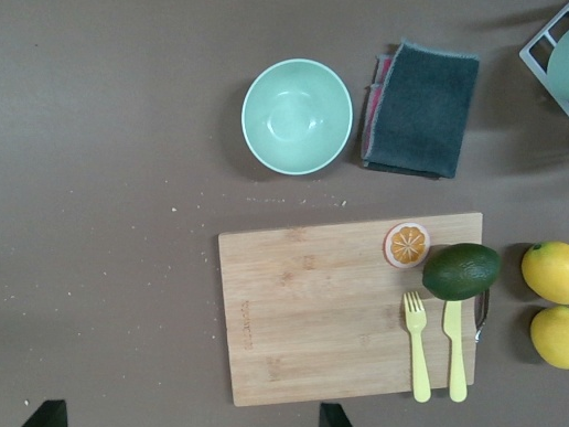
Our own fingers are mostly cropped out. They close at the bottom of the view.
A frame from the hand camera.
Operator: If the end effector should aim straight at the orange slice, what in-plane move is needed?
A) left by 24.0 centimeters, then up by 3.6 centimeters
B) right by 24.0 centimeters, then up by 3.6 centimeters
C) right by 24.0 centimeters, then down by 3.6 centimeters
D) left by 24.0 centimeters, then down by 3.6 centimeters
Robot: B
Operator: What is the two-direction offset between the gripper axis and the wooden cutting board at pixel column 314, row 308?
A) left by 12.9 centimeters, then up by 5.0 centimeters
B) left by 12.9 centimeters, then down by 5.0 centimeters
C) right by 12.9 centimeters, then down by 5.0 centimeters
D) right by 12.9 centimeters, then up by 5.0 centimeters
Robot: C
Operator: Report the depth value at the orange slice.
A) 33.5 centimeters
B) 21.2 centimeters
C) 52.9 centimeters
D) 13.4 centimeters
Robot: C
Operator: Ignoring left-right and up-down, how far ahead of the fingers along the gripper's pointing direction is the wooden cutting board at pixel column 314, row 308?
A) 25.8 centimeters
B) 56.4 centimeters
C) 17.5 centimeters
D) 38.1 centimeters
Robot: D
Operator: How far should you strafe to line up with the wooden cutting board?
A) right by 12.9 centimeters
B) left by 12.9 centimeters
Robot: A
